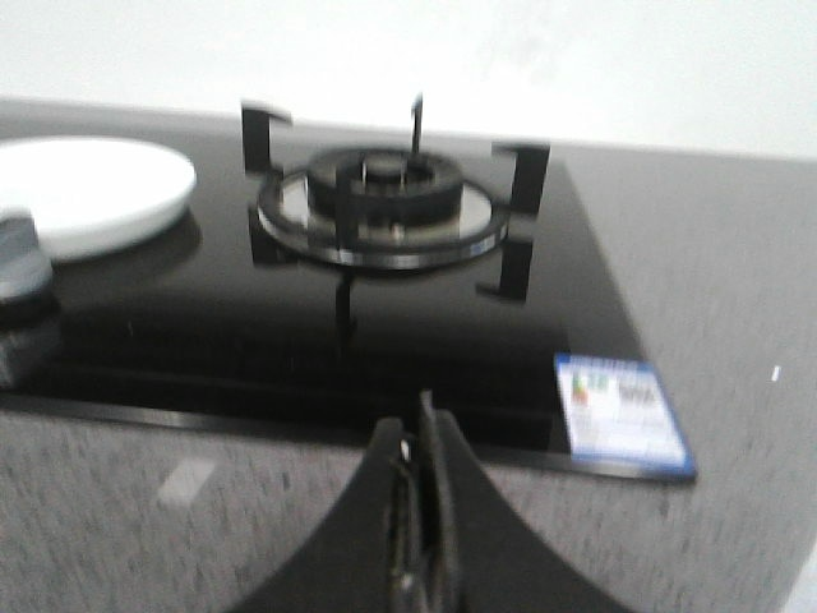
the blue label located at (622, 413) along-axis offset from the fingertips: 0.130 m.
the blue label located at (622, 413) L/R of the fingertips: Right.
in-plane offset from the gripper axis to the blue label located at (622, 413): Right: 0.086 m, down: 0.068 m.
